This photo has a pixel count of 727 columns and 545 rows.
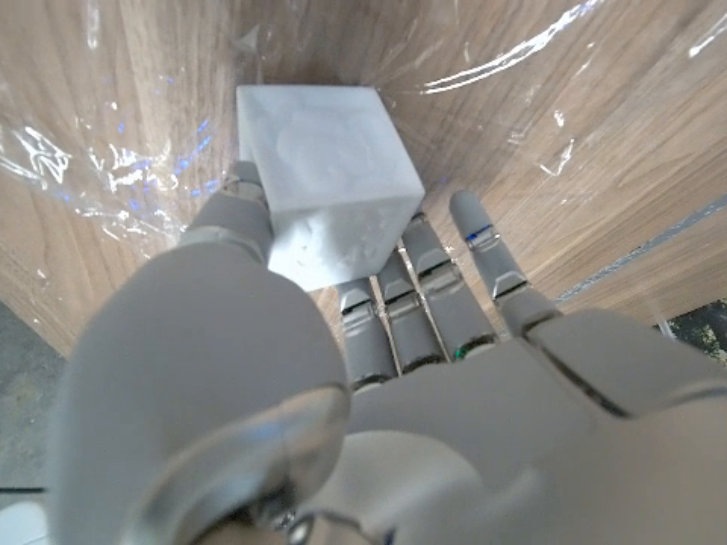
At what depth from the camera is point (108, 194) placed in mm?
170

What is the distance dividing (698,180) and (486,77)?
183 mm

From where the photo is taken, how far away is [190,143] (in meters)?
0.151

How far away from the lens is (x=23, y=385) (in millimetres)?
675

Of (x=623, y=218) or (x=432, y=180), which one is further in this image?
(x=623, y=218)

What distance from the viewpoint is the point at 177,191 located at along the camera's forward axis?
17.3 centimetres

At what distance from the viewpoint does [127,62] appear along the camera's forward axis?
0.403 ft

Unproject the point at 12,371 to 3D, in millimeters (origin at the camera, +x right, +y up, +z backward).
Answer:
(-674, -177, -679)

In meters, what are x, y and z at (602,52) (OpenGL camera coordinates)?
(0.097, 0.082, -0.134)

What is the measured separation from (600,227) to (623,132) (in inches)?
3.64

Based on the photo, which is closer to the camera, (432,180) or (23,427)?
(432,180)

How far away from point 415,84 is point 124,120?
0.385 ft

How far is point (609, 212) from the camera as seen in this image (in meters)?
0.229

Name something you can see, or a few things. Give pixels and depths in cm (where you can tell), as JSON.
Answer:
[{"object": "wrap", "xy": [40, 152], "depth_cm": 14.8}, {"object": "box", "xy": [321, 176]}]

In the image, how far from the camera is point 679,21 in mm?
127

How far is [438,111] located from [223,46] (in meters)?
0.087

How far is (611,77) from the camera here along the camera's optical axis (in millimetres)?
144

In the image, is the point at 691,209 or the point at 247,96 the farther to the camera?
the point at 691,209
